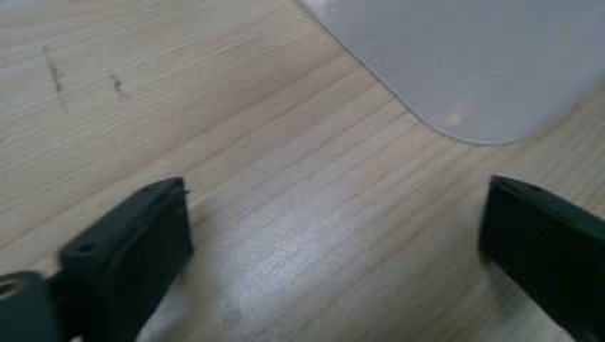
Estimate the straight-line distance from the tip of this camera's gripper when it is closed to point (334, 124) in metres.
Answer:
0.025

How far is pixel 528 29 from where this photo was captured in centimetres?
13.4

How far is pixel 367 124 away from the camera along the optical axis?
0.374 ft

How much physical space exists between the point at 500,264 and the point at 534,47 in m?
0.098

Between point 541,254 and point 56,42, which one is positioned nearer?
point 541,254

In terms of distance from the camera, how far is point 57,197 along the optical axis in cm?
10.4

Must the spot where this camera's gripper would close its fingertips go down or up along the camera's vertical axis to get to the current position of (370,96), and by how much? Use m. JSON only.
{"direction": "up", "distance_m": 0.036}

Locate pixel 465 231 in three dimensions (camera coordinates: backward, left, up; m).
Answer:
(-0.096, -0.051, -0.019)

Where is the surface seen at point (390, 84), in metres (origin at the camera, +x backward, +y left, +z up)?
(-0.122, -0.034, 0.034)

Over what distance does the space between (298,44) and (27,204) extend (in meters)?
0.115

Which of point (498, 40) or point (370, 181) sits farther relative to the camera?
point (498, 40)

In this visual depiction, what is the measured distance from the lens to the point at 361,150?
109mm

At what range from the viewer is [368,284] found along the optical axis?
9.0 cm

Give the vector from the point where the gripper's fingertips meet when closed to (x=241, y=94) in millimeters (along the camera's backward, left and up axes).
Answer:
(-8, 33, 37)

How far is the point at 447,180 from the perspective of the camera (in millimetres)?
104

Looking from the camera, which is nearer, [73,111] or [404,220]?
[404,220]

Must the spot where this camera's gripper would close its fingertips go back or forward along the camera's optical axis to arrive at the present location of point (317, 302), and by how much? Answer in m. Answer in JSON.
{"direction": "back", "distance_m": 0.025}

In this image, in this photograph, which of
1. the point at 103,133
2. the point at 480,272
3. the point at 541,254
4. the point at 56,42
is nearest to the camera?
the point at 541,254

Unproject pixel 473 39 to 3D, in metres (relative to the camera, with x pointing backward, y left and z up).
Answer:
(-0.132, -0.073, 0.057)

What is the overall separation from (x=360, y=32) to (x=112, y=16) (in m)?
0.115

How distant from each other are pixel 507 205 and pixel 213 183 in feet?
0.282

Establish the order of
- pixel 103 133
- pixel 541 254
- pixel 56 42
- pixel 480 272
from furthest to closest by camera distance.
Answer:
pixel 56 42 > pixel 103 133 > pixel 480 272 > pixel 541 254

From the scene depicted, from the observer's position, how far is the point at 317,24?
5.42 inches

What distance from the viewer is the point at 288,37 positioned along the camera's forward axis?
134 mm

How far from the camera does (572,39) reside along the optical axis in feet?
0.429

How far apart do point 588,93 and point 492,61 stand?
3.6 cm

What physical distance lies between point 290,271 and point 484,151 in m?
0.079
